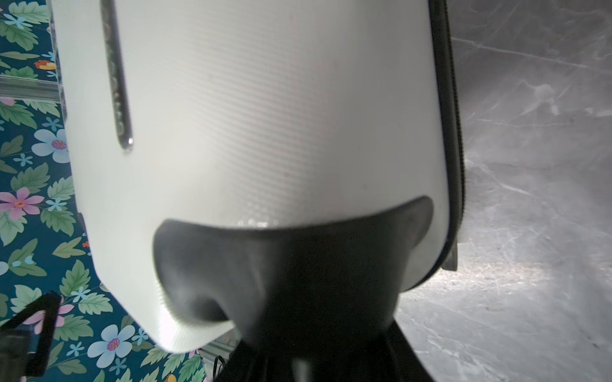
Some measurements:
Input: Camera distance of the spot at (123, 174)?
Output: around 8.4 centimetres
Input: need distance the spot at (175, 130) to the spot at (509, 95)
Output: around 25.0 centimetres
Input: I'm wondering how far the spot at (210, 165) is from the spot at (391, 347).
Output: around 7.4 centimetres
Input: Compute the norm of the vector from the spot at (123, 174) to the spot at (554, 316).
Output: around 33.1 centimetres
